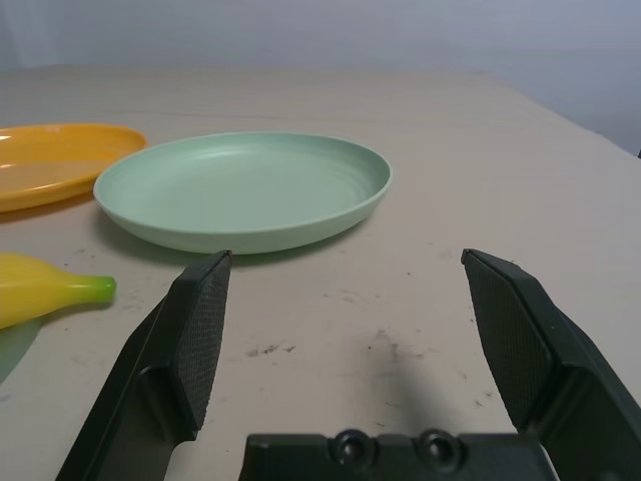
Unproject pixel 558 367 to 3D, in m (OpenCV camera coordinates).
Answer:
(0.049, 0.026, 0.079)

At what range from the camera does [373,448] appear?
6.4 cm

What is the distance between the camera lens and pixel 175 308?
90 millimetres

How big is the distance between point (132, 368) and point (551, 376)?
8.4 centimetres

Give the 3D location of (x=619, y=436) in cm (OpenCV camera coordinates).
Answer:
(5.4, 3.5, 6.9)

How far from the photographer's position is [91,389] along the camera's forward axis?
5.38 inches

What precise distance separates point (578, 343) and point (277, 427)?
9.1 cm

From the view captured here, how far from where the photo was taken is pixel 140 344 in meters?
0.08

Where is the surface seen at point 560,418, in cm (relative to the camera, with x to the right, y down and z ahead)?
(5.2, 3.8, 8.2)

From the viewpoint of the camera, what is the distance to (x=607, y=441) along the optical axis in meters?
0.07

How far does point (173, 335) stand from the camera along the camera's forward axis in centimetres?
8.3

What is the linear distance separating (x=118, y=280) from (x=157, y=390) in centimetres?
13.2

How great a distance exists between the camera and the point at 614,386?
0.240ft

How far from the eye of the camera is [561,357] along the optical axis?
0.08 meters

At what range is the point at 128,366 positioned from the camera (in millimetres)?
76
